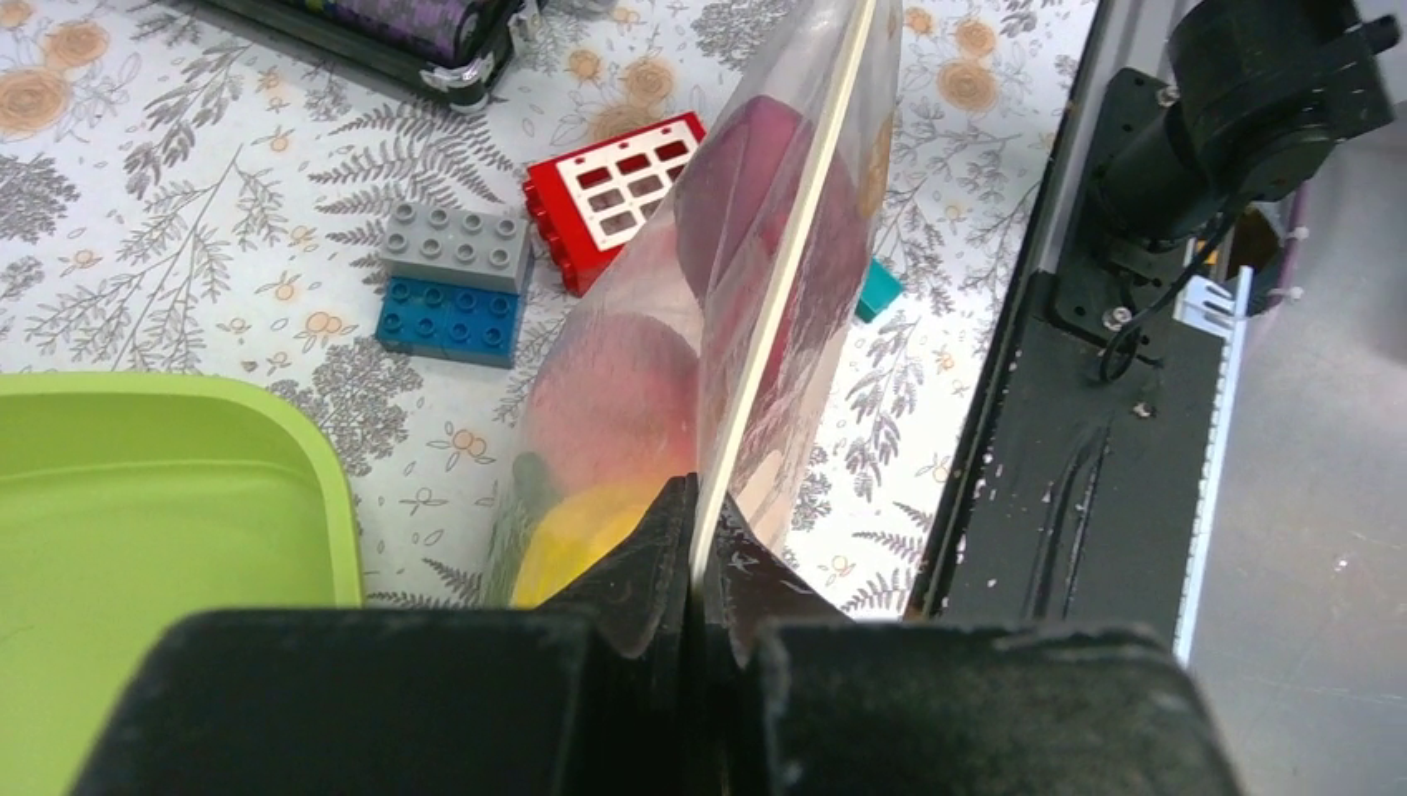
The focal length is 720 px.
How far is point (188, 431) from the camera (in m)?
0.288
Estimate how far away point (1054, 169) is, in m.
0.449
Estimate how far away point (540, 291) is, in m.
0.374
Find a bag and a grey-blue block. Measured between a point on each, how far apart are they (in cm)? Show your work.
Bag: pixel (637, 382), depth ~ 19.8 cm
Grey-blue block: pixel (452, 247), depth ~ 33.3 cm
Difference in the image plane ~ 12.1 cm
Depth difference = 33.3 - 19.8 = 13.5 cm
Total distance = sqrt(difference in the image plane**2 + depth difference**2) = sqrt(12.1**2 + 13.5**2) = 18.1 cm
